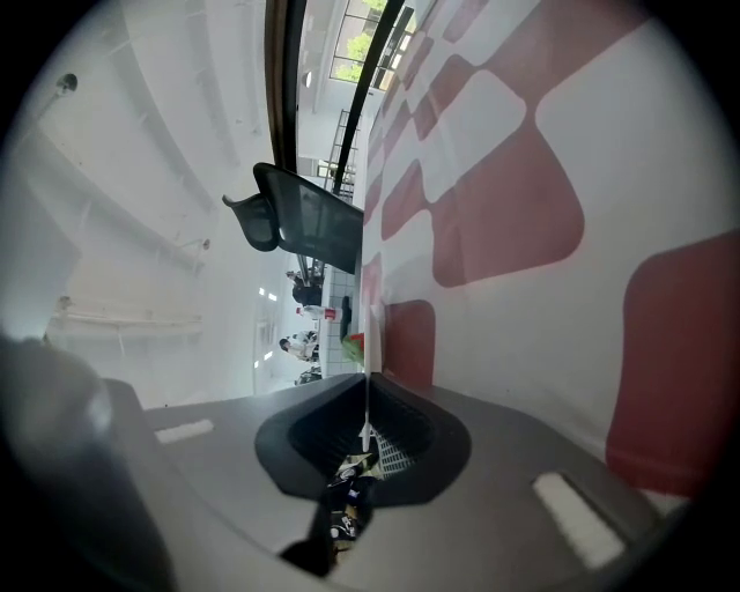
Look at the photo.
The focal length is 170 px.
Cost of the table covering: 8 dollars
What is the distance between the camera and the checkered cloth at (522, 197)?
Approximately 2.3 in

Please give distance of the surface at (448, 169) from the checkered cloth at (522, 197).
Approximately 2.7 in

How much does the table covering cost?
8 dollars

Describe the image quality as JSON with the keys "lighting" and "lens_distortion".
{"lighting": "bright indoor light", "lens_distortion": "strong fisheye with dark corners"}

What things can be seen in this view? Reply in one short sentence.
A red and white checkered surface, a black mesh office chair, people in the background, windows, and part of a grey gripper are in view.

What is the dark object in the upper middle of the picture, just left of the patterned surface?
A black mesh office chair

